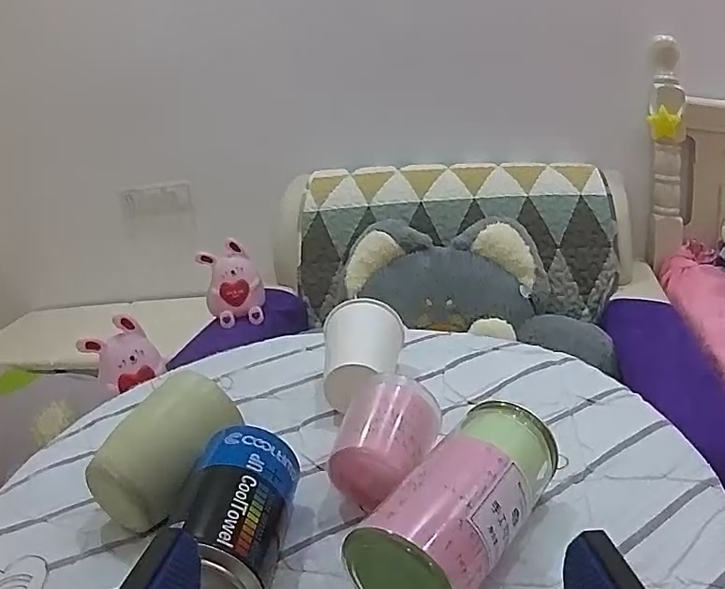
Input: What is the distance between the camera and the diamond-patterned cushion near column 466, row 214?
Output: From where the picture was taken, the diamond-patterned cushion near column 466, row 214 is about 115.2 centimetres away.
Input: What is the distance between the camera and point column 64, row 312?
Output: From where the picture was taken, point column 64, row 312 is about 170.6 centimetres away.
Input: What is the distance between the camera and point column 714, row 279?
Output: From where the picture was taken, point column 714, row 279 is about 104.8 centimetres away.
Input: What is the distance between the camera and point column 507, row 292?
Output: From where the picture was taken, point column 507, row 292 is about 101.6 centimetres away.
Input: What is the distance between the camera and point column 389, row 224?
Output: From where the picture was taken, point column 389, row 224 is about 113.6 centimetres away.
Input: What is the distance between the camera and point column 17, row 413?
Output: From where the picture was taken, point column 17, row 413 is about 114.8 centimetres away.
